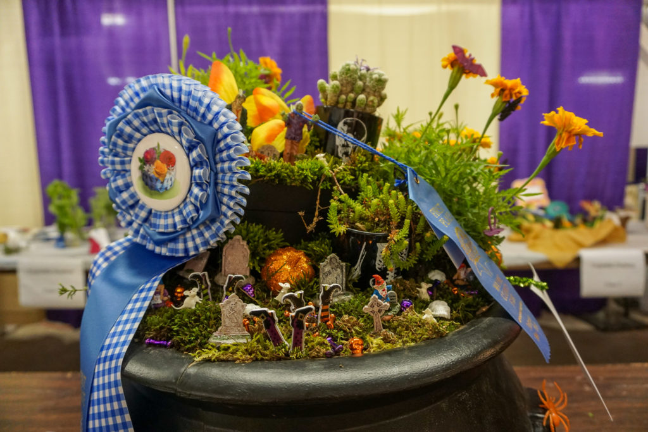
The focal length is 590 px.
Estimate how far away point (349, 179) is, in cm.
54.5
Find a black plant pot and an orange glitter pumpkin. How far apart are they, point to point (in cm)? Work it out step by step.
Black plant pot: at (286, 209), depth ≈ 54.5 cm
Orange glitter pumpkin: at (286, 267), depth ≈ 51.4 cm
Difference in the image plane ≈ 5.2 cm
Depth difference = 54.5 - 51.4 = 3.1 cm
Straight-line distance = √(difference in the image plane² + depth difference²) = √(5.2² + 3.1²) = 6.1 cm
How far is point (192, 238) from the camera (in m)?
0.51
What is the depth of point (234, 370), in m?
0.41
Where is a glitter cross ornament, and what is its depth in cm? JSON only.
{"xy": [376, 312], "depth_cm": 46.0}
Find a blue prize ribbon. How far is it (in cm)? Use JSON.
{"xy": [458, 243], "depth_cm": 49.6}
